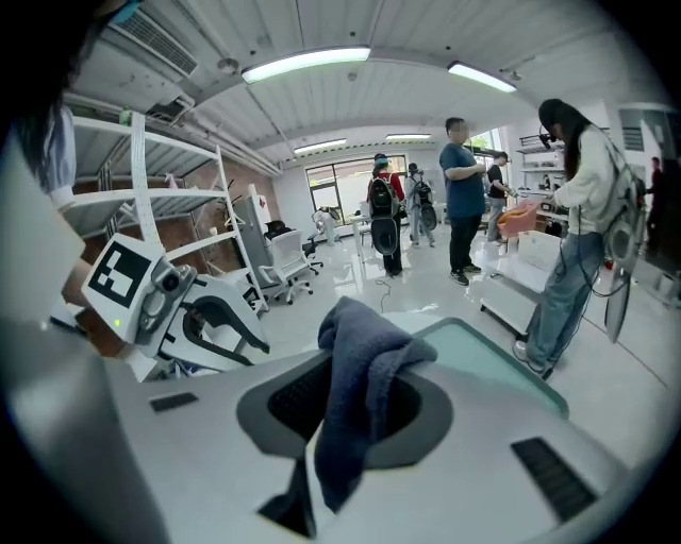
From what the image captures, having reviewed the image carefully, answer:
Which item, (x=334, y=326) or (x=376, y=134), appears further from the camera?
(x=376, y=134)

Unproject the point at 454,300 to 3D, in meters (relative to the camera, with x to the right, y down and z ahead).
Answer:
(1.047, 0.289, 1.368)

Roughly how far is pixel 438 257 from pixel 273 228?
2.508 metres

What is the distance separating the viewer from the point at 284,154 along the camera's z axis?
11.388 feet

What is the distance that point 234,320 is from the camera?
0.141 metres

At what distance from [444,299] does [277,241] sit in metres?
1.802

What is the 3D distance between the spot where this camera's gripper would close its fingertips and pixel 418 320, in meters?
0.360

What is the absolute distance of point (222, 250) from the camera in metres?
1.940

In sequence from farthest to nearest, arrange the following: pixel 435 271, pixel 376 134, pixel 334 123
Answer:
pixel 376 134
pixel 334 123
pixel 435 271

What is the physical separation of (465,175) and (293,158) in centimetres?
449.0

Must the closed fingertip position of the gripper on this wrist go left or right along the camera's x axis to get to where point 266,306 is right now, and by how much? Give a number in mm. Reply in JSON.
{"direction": "left", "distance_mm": 967}

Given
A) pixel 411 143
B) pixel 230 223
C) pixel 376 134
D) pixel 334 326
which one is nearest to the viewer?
pixel 334 326

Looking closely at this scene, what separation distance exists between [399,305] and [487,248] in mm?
2183

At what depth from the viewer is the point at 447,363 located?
0.261 m

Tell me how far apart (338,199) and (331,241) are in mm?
1333

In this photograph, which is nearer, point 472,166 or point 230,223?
point 472,166

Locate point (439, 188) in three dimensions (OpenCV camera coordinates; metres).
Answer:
(2.532, -2.228, 3.717)

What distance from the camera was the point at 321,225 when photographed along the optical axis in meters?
4.145

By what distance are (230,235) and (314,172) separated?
3695 mm

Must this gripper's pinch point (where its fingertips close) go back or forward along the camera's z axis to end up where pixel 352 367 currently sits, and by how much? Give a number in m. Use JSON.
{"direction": "back", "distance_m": 0.030}

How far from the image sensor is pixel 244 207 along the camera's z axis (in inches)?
78.84

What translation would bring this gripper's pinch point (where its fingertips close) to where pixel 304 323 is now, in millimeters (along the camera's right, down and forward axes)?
(-409, 477, 1415)

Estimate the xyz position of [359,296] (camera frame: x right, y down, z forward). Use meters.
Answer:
(0.142, 0.303, 1.797)

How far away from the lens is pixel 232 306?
0.147 m

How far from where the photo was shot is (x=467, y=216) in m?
1.231

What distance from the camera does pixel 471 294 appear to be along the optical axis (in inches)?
53.38

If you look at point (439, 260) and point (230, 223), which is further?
point (439, 260)
